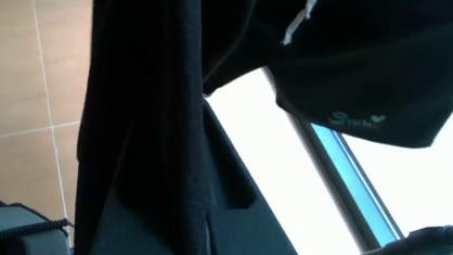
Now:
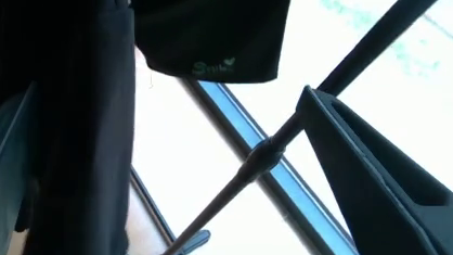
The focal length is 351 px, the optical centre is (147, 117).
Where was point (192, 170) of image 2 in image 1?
[283, 211]
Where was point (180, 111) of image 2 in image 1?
[281, 145]
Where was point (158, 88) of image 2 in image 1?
[262, 117]
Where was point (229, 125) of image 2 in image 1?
[333, 172]
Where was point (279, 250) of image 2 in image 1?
out of view
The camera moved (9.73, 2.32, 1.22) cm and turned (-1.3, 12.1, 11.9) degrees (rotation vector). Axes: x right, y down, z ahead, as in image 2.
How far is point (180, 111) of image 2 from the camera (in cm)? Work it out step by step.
Match in image 1: (281, 145)
Lens distortion: small
With the camera's turn undone = (281, 145) rotated by (1.3, -12.1, -11.9) degrees = (204, 116)
Disparity in x = 204 - 180 = 24 px
Pixels from centre = 204 - 147 = 57 px
Depth = (focal length * move right - pixels from centre * move ahead) / disparity = (351 * 9.73 - 57 * 1.22) / 24 = (3415.23 - 69.54) / 24 = 3345.69 / 24 = 139.4 cm
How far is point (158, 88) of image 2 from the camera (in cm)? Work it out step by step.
Match in image 1: (262, 117)
Lens distortion: small
With the camera's turn undone = (262, 117) rotated by (1.3, -12.1, -11.9) degrees = (182, 94)
Disparity in x = 182 - 158 = 24 px
Pixels from centre = 182 - 147 = 35 px
Depth = (focal length * move right - pixels from centre * move ahead) / disparity = (351 * 9.73 - 35 * 1.22) / 24 = (3415.23 - 42.7) / 24 = 3372.53 / 24 = 140.5 cm
